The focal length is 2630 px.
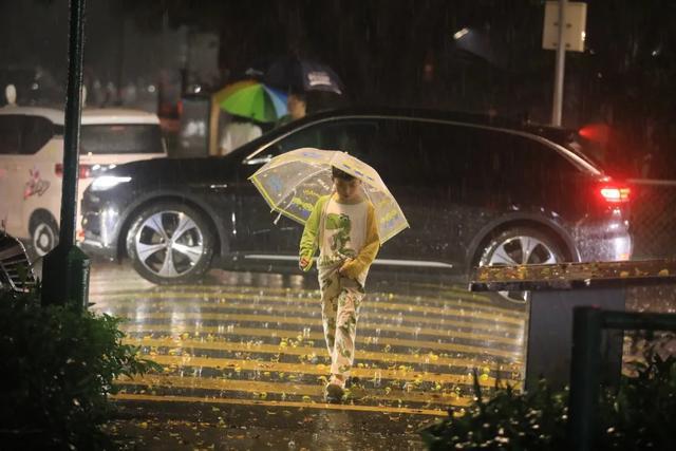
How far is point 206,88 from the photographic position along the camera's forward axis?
63.1m

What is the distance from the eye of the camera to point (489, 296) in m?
28.8

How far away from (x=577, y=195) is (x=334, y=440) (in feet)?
41.1

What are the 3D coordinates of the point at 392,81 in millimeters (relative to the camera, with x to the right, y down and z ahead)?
(998, -2636, 48219)

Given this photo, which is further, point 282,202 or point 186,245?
point 186,245

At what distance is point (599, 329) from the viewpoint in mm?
9523

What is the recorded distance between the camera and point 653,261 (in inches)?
522

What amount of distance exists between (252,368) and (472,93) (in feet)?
97.3

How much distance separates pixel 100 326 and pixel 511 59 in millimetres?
29870

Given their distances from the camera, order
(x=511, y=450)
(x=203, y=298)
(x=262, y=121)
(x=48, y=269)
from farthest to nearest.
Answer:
(x=262, y=121) → (x=203, y=298) → (x=48, y=269) → (x=511, y=450)

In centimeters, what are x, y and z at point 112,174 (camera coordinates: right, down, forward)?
(-241, -54, 2814)

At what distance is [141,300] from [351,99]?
24.5m

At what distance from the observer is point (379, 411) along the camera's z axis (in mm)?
16562

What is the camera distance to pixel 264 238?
89.4ft

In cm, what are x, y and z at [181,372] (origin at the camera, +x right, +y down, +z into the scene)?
(-111, 104, 1864)

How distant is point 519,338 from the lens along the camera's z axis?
23375 mm

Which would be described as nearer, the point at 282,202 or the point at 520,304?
the point at 282,202

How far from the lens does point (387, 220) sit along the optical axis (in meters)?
18.6

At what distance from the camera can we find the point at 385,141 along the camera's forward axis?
91.5 feet

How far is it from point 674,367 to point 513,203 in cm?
1543

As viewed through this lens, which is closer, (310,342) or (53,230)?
(310,342)

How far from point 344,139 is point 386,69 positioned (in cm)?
2017

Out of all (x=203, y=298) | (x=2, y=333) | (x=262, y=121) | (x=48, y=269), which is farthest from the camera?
(x=262, y=121)
